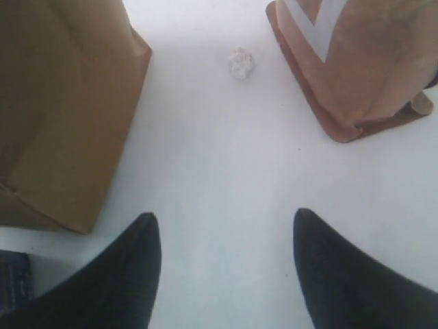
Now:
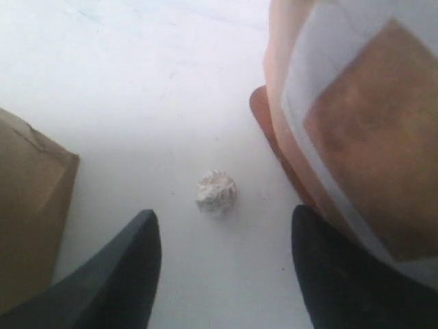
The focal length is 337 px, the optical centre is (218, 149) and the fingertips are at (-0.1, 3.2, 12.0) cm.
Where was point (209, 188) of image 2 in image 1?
[236, 53]
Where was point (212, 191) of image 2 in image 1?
[238, 54]
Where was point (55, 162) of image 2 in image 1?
[139, 45]
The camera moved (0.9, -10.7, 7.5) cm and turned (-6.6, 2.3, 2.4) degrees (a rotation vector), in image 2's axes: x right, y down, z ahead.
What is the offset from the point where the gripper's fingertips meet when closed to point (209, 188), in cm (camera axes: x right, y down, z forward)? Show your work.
Match in image 1: (236, 53)
Lens distortion: small
Without the rotation = (236, 53) rotated by (6.6, -2.3, -2.4) degrees = (218, 9)
Shift in y = 9 − 188 = -179 px
Pixels from centre = 9 − 149 = -140 px
Depth = (focal length × move down − pixels from centre × move ahead) / shift = (337 × (-10.7) − (-140) × 7.5) / (-179) = (-3605.9 − (-1050)) / (-179) = -2555.9 / (-179) = 14.3 cm
Right of the camera = (x − centre x) × depth / focal length = (209 − 218) × 14.3 / 337 = -0.4 cm
Down from the camera = (y − centre y) × depth / focal length = (188 − 149) × 14.3 / 337 = 1.7 cm
Offset = (right, down, depth) − fingertips = (-0.4, 1.7, 14.3) − (-0.1, 3.2, 12.0) = (-0.3, -1.5, 2.3) cm
Between the fingers? no
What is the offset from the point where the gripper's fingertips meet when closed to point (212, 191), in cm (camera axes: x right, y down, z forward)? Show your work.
Match in image 1: (238, 54)
Lens distortion: small
Without the rotation = (238, 54) rotated by (6.6, -2.3, -2.4) degrees = (220, 10)
Shift in y = 10 − 191 = -181 px
Pixels from centre = 10 − 149 = -139 px
Depth = (focal length × move down − pixels from centre × move ahead) / shift = (337 × (-10.7) − (-139) × 7.5) / (-181) = (-3605.9 − (-1042.5)) / (-181) = -2563.4 / (-181) = 14.2 cm
Right of the camera = (x − centre x) × depth / focal length = (212 − 218) × 14.2 / 337 = -0.3 cm
Down from the camera = (y − centre y) × depth / focal length = (191 − 149) × 14.2 / 337 = 1.8 cm
Offset = (right, down, depth) − fingertips = (-0.3, 1.8, 14.2) − (-0.1, 3.2, 12.0) = (-0.2, -1.4, 2.2) cm
Between the fingers? no
